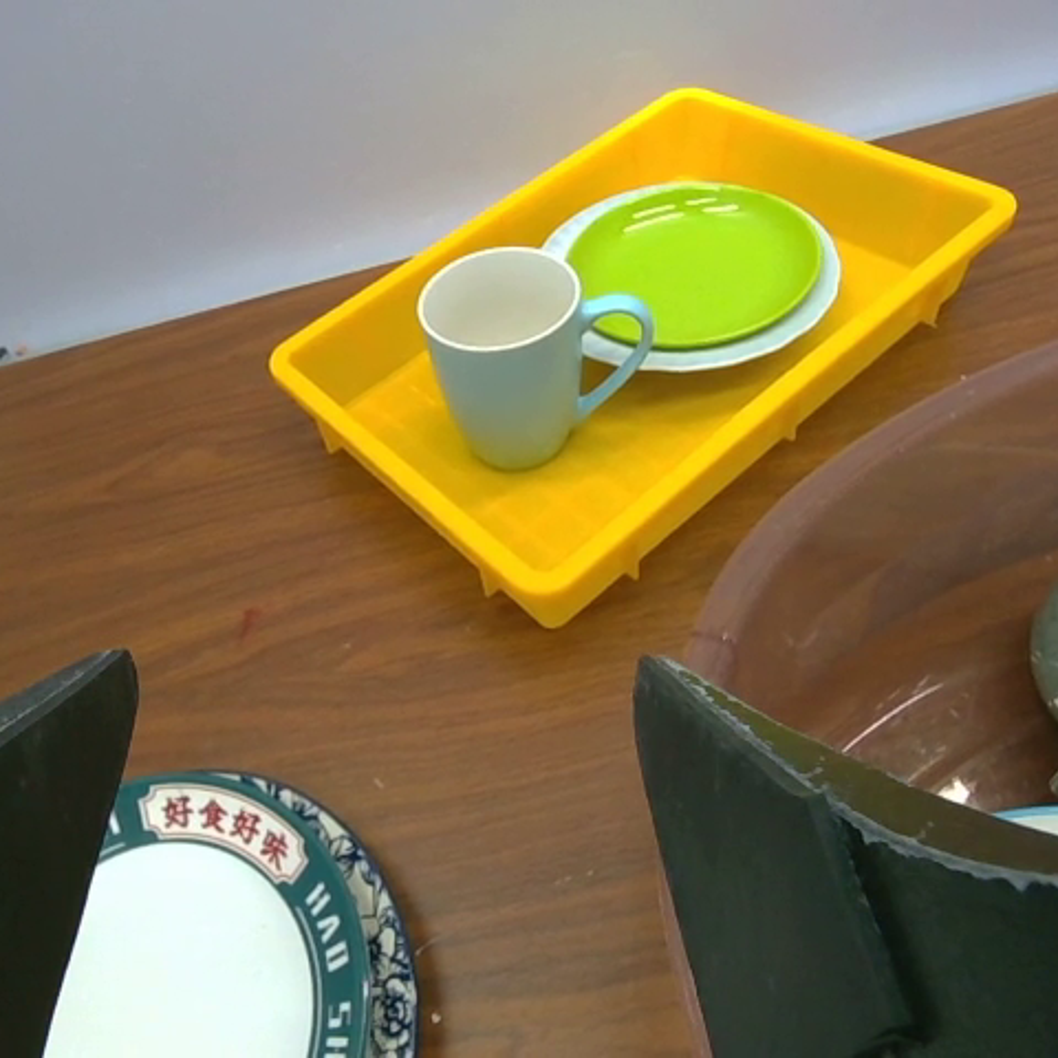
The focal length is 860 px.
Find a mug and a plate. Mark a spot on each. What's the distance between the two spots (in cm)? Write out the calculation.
Mug: pixel (505, 318), depth ≈ 46.7 cm
Plate: pixel (719, 258), depth ≈ 52.4 cm
Difference in the image plane ≈ 14.6 cm
Depth difference = 52.4 - 46.7 = 5.7 cm
Total distance = √(difference in the image plane² + depth difference²) = √(14.6² + 5.7²) = 15.7 cm
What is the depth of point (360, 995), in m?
0.325
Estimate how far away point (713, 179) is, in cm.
61.7
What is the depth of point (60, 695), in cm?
12.0
